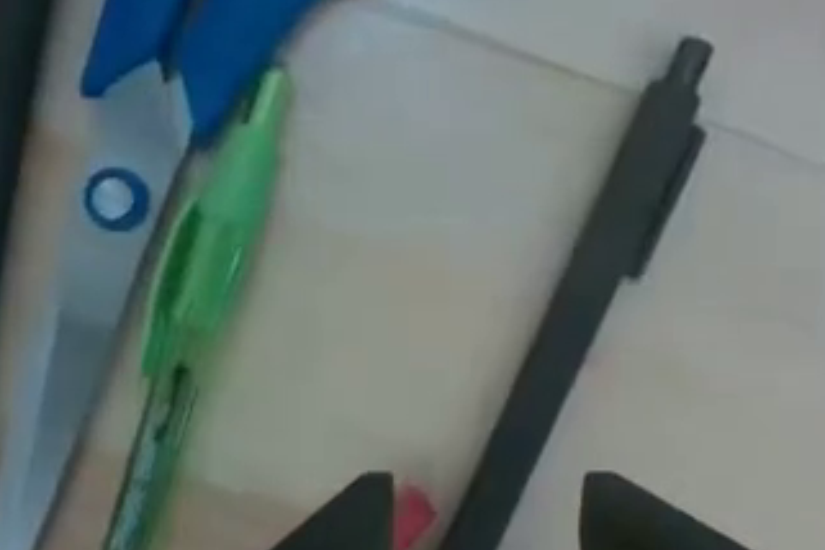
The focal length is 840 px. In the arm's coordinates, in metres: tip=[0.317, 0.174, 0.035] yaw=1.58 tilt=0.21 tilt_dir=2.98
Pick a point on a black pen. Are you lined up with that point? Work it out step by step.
Black pen: pixel (551, 371)
Going straight down, the gripper lands at: (456, 420)
Offset right in the picture ≈ 0.017 m
Offset up in the picture ≈ 0.010 m
Picture right, in the arm's axes = (cos(yaw), sin(yaw)) = (cos(1.58), sin(1.58)) = (-0.009, 1.000)
Picture up, in the arm's axes = (-sin(yaw), cos(yaw)) = (-1.000, -0.009)
Move = offset right × picture right + offset up × picture up = 0.017 × (-0.009, 1.000) + 0.010 × (-1.000, -0.009) = (-0.010, 0.017) m
Goal = tip + move = (0.317, 0.174) + (-0.010, 0.017) = (0.307, 0.191) m
Length of the move = √((-0.010)² + 0.017²) = 0.01972 m
Lined up (within 0.02 m)? 0.01972 < 0.02, so yes
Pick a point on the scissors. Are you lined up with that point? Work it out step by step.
Scissors: pixel (191, 50)
Going straight down, the gripper lands at: (456, 420)
Offset right in the picture ≈ -0.047 m
Offset up in the picture ≈ 0.066 m
Picture right, in the arm's axes = (cos(yaw), sin(yaw)) = (cos(1.58), sin(1.58)) = (-0.009, 1.000)
Picture up, in the arm's axes = (-sin(yaw), cos(yaw)) = (-1.000, -0.009)
Move = offset right × picture right + offset up × picture up = -0.047 × (-0.009, 1.000) + 0.066 × (-1.000, -0.009) = (-0.066, -0.048) m
Goal = tip + move = (0.317, 0.174) + (-0.066, -0.048) = (0.251, 0.126) m
Length of the move = √((-0.066)² + (-0.048)²) = 0.082 m
Lined up (within 0.02 m)? 0.082 ≥ 0.02, so no
